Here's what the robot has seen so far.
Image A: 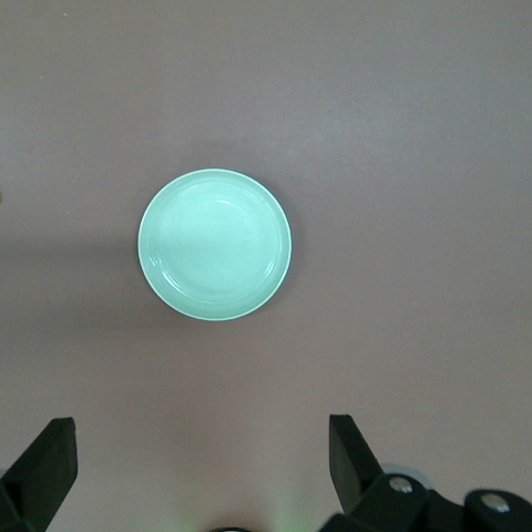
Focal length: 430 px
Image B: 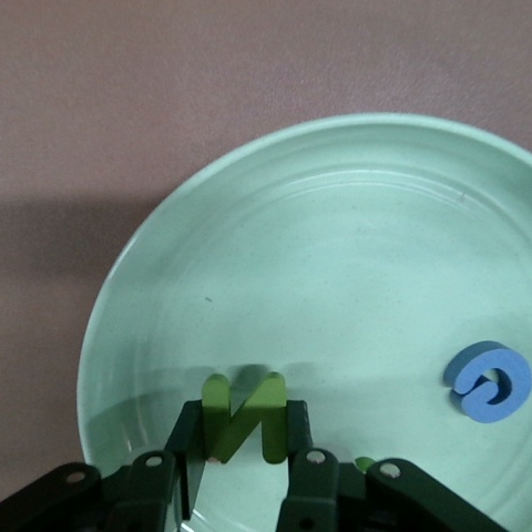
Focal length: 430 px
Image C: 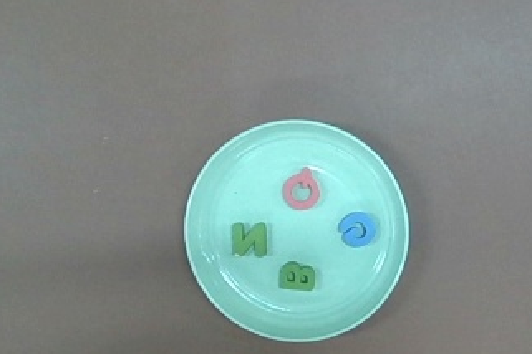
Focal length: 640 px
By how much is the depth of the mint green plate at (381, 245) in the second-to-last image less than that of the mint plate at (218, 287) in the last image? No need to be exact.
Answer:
0.43 meters
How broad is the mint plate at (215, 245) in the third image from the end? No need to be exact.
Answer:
0.20 meters
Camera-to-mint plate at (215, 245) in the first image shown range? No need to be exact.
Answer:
0.57 meters
